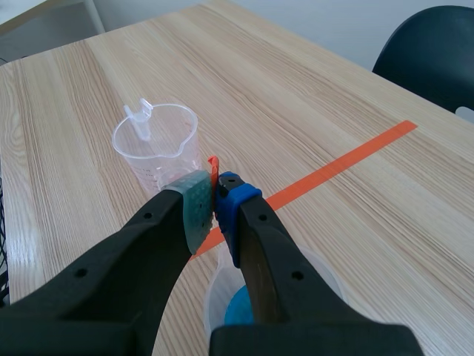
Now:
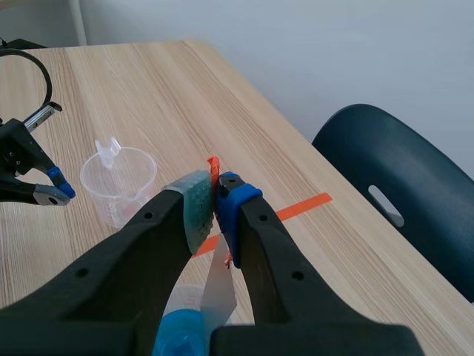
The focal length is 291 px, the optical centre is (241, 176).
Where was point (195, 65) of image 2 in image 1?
[219, 24]
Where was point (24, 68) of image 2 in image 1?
[50, 66]
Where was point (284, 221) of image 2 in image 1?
[363, 160]
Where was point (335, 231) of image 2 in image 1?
[433, 162]
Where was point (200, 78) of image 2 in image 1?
[227, 35]
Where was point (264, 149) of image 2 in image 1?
[318, 88]
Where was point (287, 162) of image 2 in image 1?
[349, 96]
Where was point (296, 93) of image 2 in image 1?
[336, 35]
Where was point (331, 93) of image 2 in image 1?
[379, 24]
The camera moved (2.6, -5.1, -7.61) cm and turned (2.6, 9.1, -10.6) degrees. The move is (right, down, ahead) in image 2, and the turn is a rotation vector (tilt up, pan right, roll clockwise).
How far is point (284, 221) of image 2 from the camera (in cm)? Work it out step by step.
Same point in image 1: (363, 160)
Lens distortion: small
Corrected for the turn = (363, 160) rotated by (-2.6, -9.1, 10.6) degrees = (312, 191)
Shift in y = 191 − 221 = -30 px
Pixels from centre = 191 − 176 = 15 px
Depth = (focal length × move down − pixels from centre × move ahead) ÷ shift = (291 × (-5.1) − 15 × (-7.61)) ÷ (-30) = (-1484.1 − (-114.15)) ÷ (-30) = -1369.95 ÷ (-30) = 45.7 cm
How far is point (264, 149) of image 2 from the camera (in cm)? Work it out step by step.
Same point in image 1: (318, 88)
Lens distortion: small
Corrected for the turn = (318, 88) rotated by (-2.6, -9.1, 10.6) degrees = (283, 115)
Shift in y = 115 − 149 = -34 px
Pixels from centre = 115 − 176 = -61 px
Depth = (focal length × move down − pixels from centre × move ahead) ÷ shift = (291 × (-5.1) − (-61) × (-7.61)) ÷ (-34) = (-1484.1 − 464.21) ÷ (-34) = -1948.31 ÷ (-34) = 57.3 cm
